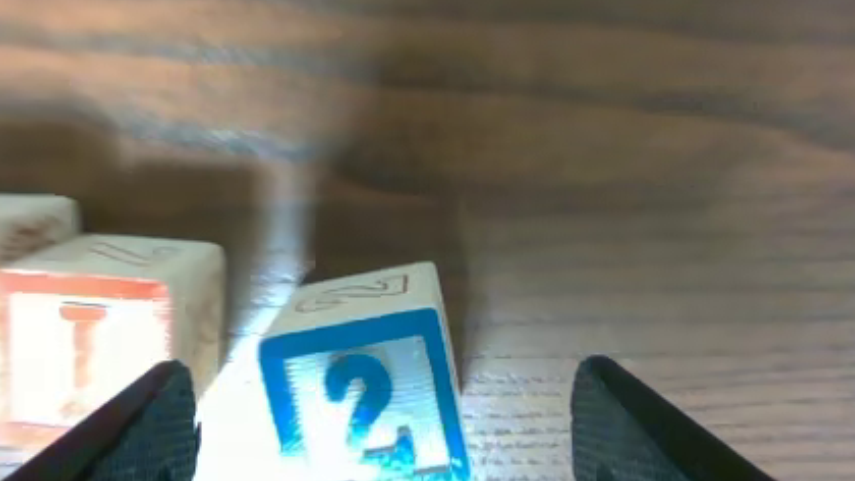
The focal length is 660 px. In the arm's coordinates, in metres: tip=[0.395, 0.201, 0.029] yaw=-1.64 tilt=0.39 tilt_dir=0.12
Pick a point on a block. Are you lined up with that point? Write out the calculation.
Block: pixel (355, 353)
Where the gripper would land: (376, 394)
Offset right in the image ≈ -0.003 m
Offset up in the image ≈ 0.007 m
Image right, in the arm's axes = (cos(yaw), sin(yaw)) = (cos(-1.64), sin(-1.64)) = (-0.069, -0.998)
Image up, in the arm's axes = (-sin(yaw), cos(yaw)) = (0.998, -0.069)
Move = offset right * image right + offset up * image up = -0.003 * (-0.069, -0.998) + 0.007 * (0.998, -0.069) = (0.007, 0.003) m
Goal = tip + move = (0.395, 0.201) + (0.007, 0.003) = (0.402, 0.204) m
Length of the move = sqrt(0.007^2 + 0.003^2) = 0.008 m
Lined up (within 0.02 m)? 0.008 < 0.02, so yes
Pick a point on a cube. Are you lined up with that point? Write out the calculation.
Cube: pixel (102, 306)
Where the gripper would land: (376, 394)
Offset right in the image ≈ -0.044 m
Offset up in the image ≈ 0.013 m
Image right, in the arm's axes = (cos(yaw), sin(yaw)) = (cos(-1.64), sin(-1.64)) = (-0.069, -0.998)
Image up, in the arm's axes = (-sin(yaw), cos(yaw)) = (0.998, -0.069)
Move = offset right * image right + offset up * image up = -0.044 * (-0.069, -0.998) + 0.013 * (0.998, -0.069) = (0.016, 0.043) m
Goal = tip + move = (0.395, 0.201) + (0.016, 0.043) = (0.411, 0.244) m
Length of the move = sqrt(0.016^2 + 0.043^2) = 0.046 m
Lined up (within 0.02 m)? 0.046 >= 0.02, so no
